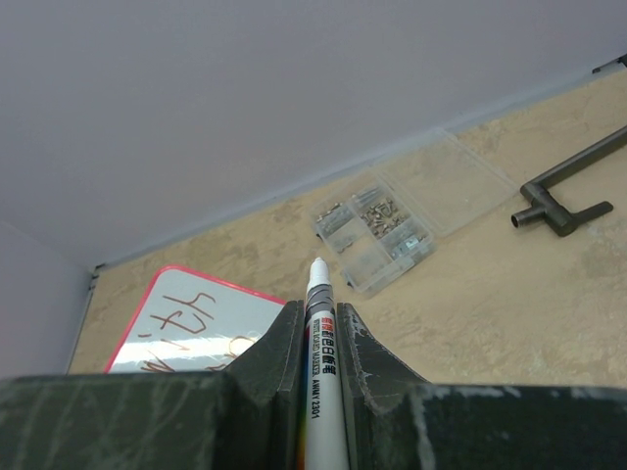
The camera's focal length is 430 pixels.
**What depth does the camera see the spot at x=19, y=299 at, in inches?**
Its depth is about 34.8 inches.

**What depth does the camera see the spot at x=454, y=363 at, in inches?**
Its depth is about 20.2 inches.

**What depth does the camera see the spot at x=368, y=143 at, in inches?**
Its depth is about 30.2 inches.

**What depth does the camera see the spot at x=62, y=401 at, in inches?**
Its depth is about 1.3 inches.

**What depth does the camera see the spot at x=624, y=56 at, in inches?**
Its depth is about 25.4 inches.

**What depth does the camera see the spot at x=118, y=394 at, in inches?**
Its depth is about 1.3 inches.

